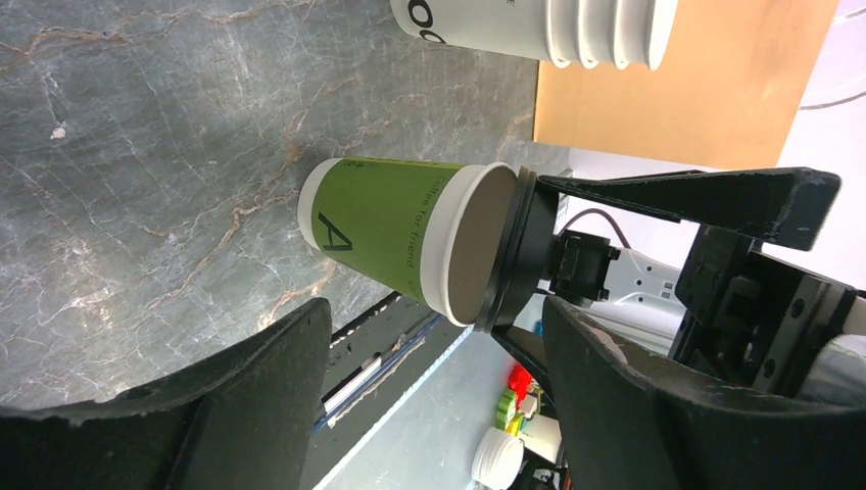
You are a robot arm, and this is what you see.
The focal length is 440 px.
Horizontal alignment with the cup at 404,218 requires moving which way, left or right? left
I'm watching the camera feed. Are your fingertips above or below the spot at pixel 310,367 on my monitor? Above
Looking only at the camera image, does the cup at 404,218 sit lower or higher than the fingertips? Higher
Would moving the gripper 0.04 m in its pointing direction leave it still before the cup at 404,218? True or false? True
